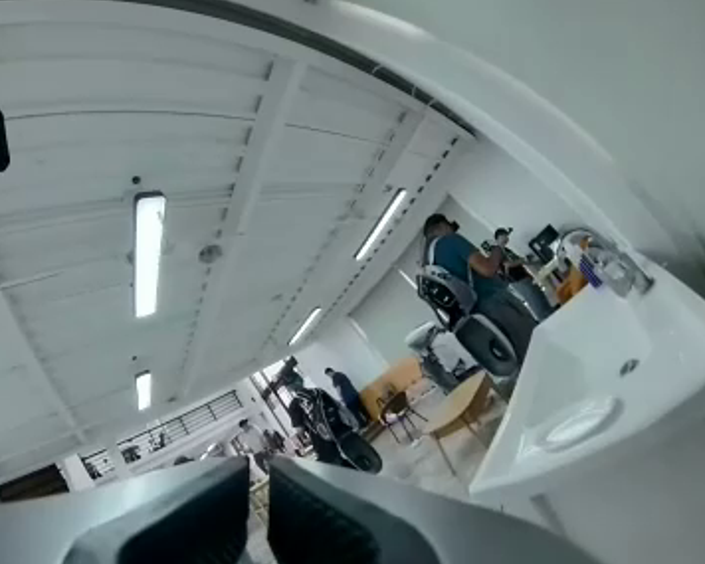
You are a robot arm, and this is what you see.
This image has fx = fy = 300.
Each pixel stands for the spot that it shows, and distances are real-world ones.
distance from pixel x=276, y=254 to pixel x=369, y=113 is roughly 1.94 m
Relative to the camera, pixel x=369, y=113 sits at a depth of 3.04 m.
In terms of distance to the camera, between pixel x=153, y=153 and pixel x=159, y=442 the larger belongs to pixel x=159, y=442.
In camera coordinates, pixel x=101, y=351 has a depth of 2.42 m.
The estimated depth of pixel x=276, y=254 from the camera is 3.71 m.
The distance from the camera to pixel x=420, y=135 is 4.14 m.
